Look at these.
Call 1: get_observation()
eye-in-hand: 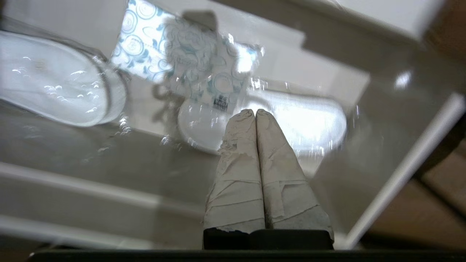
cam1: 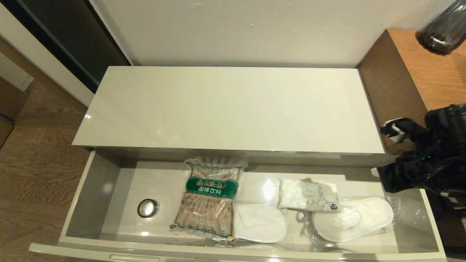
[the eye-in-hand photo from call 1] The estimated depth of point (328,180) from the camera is 42.1 cm.
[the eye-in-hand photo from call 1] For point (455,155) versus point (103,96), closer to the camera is point (103,96).
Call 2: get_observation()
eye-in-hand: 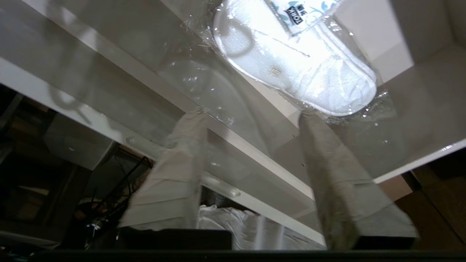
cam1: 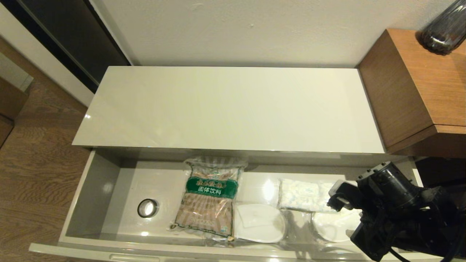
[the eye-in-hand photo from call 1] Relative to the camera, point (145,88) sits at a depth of 39.8 cm.
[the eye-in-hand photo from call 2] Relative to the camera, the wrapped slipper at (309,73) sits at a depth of 32.9 cm.
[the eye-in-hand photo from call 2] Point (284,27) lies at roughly 28.6 cm from the camera.
